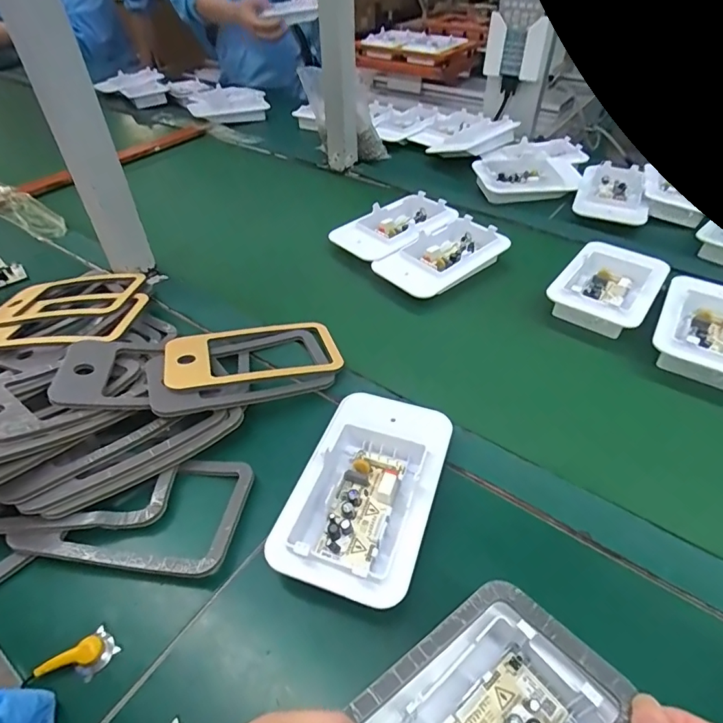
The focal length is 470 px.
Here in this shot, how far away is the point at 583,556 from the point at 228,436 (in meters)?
0.31

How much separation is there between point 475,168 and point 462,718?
77.0 centimetres

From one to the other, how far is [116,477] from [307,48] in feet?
4.72

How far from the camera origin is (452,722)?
27.0 centimetres

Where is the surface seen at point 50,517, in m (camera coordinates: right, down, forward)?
(-0.237, 0.119, 0.358)

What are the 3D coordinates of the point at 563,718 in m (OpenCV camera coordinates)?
(0.116, 0.206, 0.271)

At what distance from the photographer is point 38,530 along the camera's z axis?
1.170 feet

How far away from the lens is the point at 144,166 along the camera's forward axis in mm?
991

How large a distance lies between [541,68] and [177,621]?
1.09 meters

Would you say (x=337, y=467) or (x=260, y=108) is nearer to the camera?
(x=337, y=467)

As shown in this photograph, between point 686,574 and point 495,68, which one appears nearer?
point 686,574

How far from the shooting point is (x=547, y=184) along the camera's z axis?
2.568 feet

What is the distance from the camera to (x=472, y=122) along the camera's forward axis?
103.7 centimetres

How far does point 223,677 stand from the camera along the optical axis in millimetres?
303

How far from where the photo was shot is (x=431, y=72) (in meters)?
1.25

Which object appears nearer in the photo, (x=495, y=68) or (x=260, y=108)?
(x=495, y=68)

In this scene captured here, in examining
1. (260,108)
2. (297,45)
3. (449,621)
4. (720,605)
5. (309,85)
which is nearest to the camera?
(449,621)

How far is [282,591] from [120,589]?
0.390 ft

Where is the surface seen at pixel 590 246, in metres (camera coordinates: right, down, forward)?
(0.307, -0.154, 0.630)

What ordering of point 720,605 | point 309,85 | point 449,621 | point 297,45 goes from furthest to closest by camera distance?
point 297,45
point 309,85
point 720,605
point 449,621

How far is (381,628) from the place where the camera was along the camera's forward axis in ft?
1.11

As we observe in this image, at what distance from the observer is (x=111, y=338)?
1.638ft

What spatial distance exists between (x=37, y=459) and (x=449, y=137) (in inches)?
34.31
